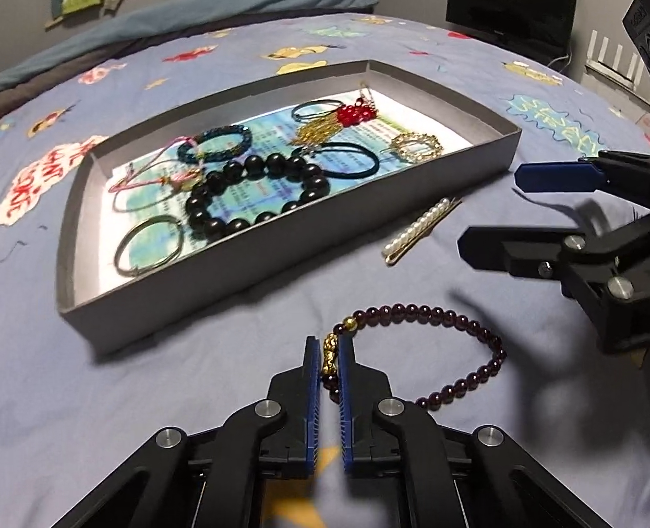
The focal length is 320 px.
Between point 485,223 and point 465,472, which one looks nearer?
point 465,472

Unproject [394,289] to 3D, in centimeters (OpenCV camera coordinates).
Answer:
(3.1, 1.2, 14.2)

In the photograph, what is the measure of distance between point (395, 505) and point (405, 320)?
0.07 meters

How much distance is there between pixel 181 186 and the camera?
202 mm

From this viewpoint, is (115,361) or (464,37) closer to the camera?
(115,361)

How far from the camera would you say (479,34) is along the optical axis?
1161 mm

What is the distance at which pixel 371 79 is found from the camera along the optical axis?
29.8cm

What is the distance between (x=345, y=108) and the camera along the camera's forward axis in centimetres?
26.3

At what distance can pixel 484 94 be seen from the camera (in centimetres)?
32.2

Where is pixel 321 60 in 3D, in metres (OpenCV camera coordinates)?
(-0.007, -0.306, 0.415)

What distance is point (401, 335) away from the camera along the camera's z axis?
0.414 ft

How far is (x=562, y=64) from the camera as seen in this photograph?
879 mm

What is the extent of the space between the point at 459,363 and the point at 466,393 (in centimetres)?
1.3

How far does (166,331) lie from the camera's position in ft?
0.43

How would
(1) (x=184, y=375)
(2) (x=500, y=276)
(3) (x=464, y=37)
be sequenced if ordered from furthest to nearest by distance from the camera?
(3) (x=464, y=37), (2) (x=500, y=276), (1) (x=184, y=375)

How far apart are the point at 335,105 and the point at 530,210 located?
199 mm

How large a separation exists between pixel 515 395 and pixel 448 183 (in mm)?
120

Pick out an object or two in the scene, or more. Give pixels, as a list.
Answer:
- garnet bead bracelet (440, 339)
